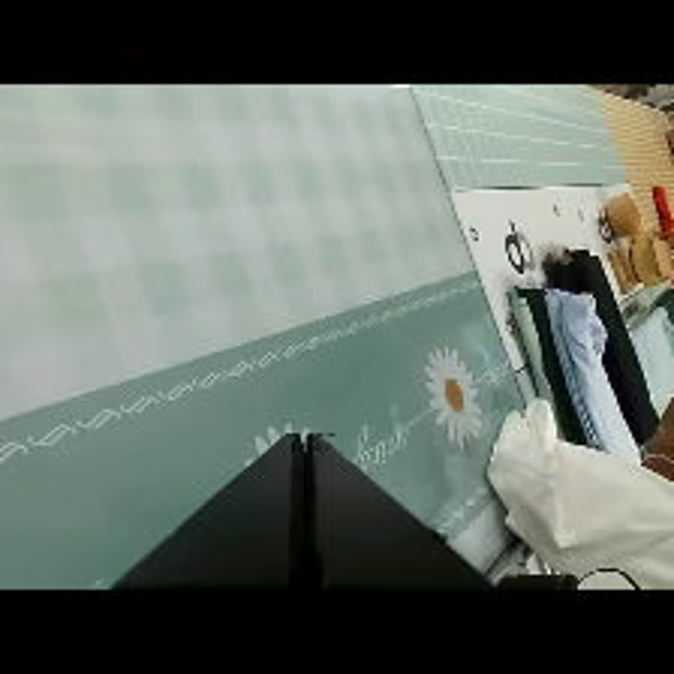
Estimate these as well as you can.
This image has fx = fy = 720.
Tell me how far into the scene point x=188, y=160 sits, measured from the camera. (in inches) No need to be exact.
=> 23 inches
How far into the scene is point x=567, y=362, counting from the camera, in inches? No need to be exact.
=> 40 inches
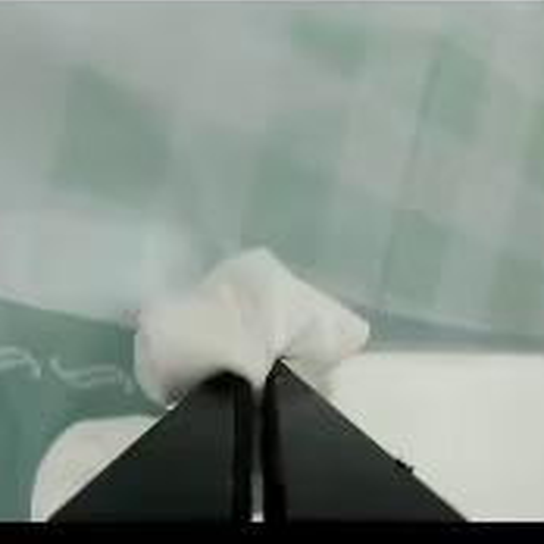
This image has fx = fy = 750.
Tell me how far into the scene point x=223, y=254 sits, measured from the camera. (in inches) No need to be exact.
=> 11 inches
How far into the scene is point x=279, y=223, counting from the camera, in inches? No need to be exact.
=> 12 inches
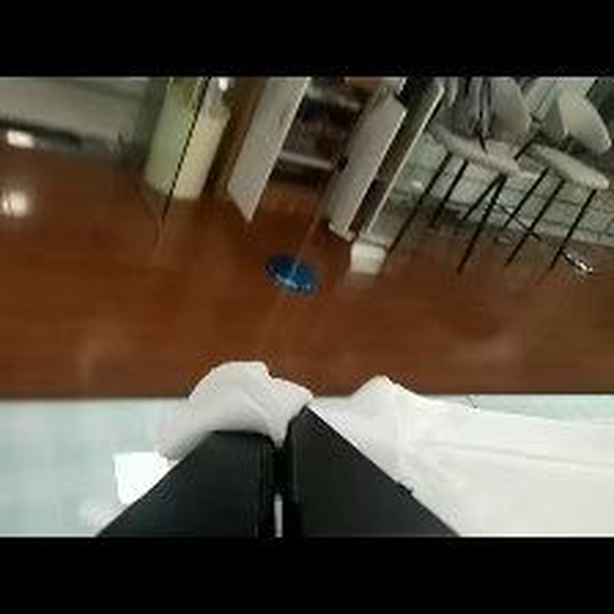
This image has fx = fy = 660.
Tell me how far into the scene point x=34, y=418 sits, measured from the camera. (in inches) No need to be exact.
=> 30 inches
How far into the scene is point x=121, y=409, counting from the camera, in inches? No need to be exact.
=> 32 inches
